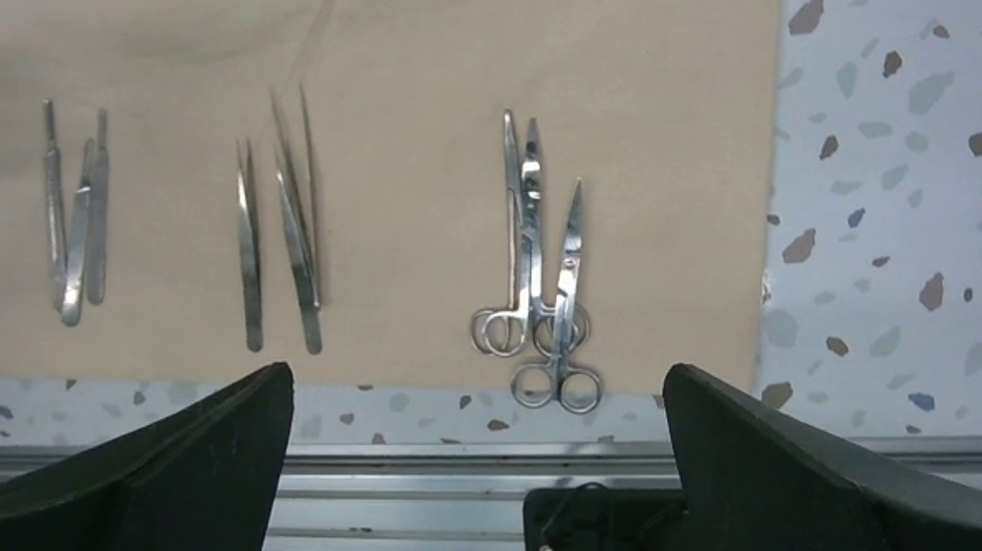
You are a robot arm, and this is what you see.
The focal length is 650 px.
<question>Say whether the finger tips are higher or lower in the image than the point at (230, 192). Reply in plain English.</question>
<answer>In the image, the finger tips appear lower than the point at (230, 192).</answer>
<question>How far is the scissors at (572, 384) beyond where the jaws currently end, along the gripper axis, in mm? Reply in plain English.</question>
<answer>About 128 millimetres, forward only.</answer>
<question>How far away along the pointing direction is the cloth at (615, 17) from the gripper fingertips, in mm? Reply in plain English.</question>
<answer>Something like 248 millimetres.</answer>
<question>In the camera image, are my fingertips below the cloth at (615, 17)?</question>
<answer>Yes.</answer>
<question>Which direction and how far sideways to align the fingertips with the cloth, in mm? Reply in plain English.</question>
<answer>From here, 70 millimetres right.</answer>
